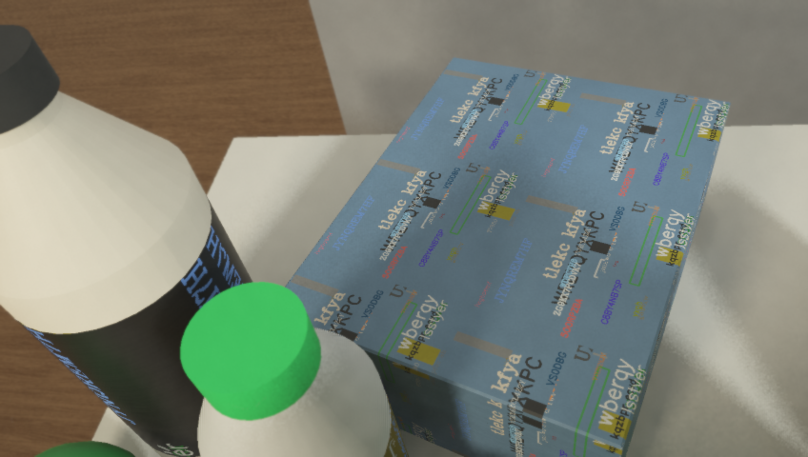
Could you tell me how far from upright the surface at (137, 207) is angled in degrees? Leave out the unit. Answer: 31
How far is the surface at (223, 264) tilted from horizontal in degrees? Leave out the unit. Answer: 90
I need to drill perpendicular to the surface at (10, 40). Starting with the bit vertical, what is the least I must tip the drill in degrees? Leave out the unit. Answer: 0
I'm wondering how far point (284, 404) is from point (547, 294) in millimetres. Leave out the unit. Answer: 106
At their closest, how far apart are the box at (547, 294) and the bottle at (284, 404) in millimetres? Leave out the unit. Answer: 10
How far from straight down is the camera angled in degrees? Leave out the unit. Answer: 43
